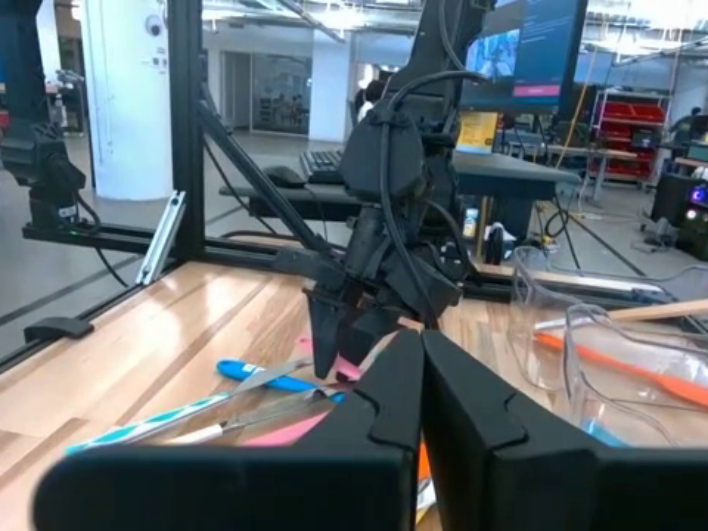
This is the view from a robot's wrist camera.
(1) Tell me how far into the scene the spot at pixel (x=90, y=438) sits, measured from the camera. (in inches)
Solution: 14 in
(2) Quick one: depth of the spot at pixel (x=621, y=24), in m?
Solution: 4.63 m
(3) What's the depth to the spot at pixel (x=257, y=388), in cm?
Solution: 44 cm
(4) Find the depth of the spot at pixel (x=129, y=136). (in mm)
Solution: 3847 mm
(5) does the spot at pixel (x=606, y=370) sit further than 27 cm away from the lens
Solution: Yes
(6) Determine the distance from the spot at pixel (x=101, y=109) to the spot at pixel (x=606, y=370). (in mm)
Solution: 4192 mm
